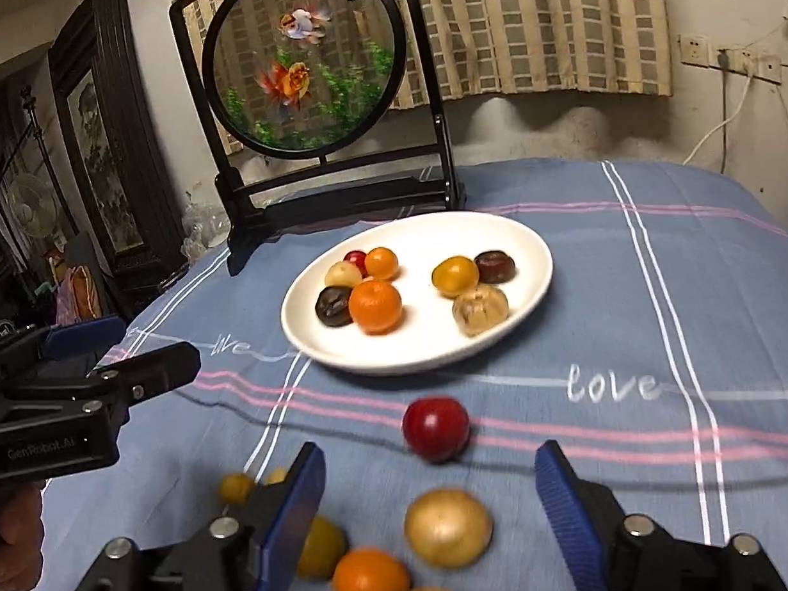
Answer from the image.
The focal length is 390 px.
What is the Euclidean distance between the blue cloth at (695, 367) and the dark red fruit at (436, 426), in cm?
19.0
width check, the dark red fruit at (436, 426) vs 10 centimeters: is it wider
Nope.
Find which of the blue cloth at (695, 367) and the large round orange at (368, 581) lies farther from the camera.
blue cloth
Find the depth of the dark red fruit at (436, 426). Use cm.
22.6
